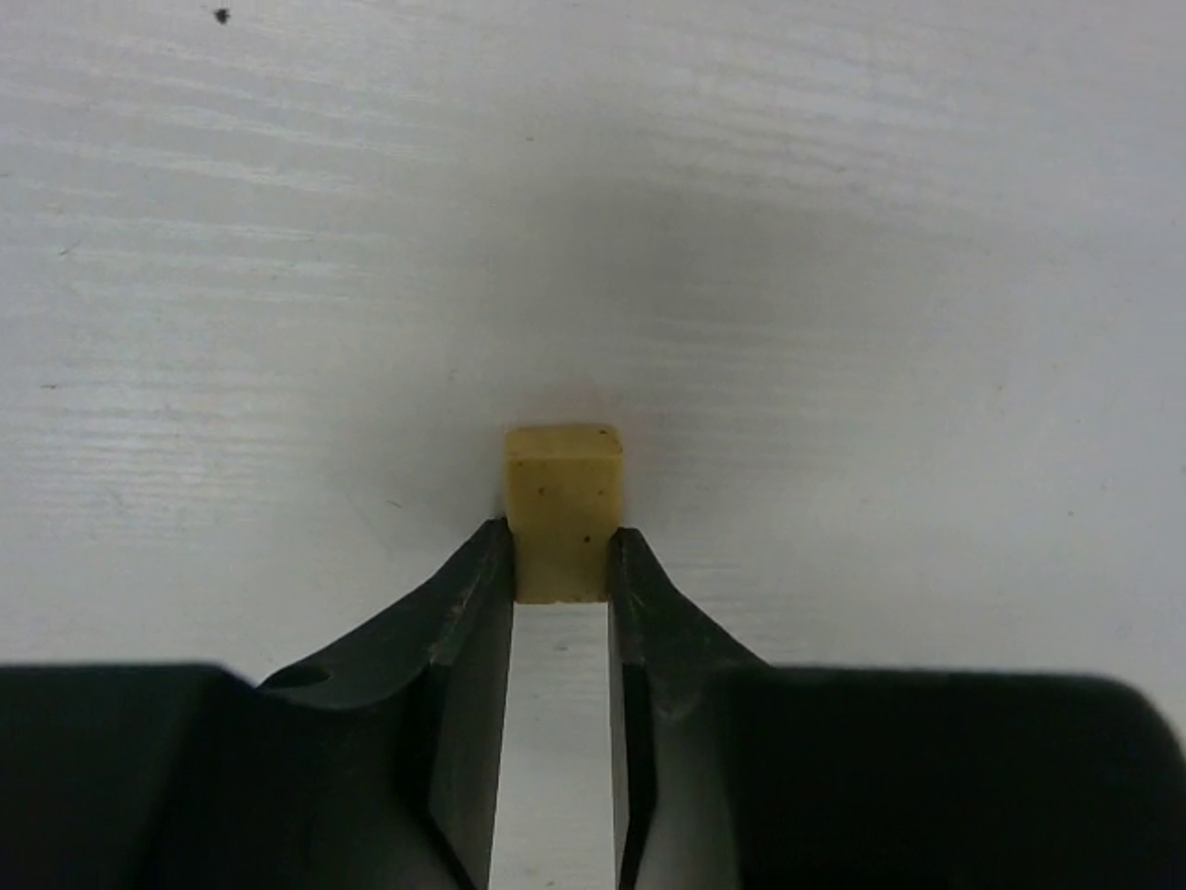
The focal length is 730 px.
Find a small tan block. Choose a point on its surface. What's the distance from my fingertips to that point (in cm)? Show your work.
Where the fingertips would meet: at (558, 538), depth ≈ 14.9 cm
Small tan block: at (562, 473), depth ≈ 13.2 cm
Ahead = object depth - fingertip depth = 13.2 - 14.9 = -1.7 cm
Right of the fingertips ≈ 0.1 cm
Down from the fingertips ≈ -1.4 cm
Total distance = √(ahead² + right² + down²) = √((-1.7)² + 0.1² + (-1.4)²) = 2.2 cm
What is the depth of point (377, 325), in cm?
12.6
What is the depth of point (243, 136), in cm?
11.0
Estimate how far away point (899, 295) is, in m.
0.136
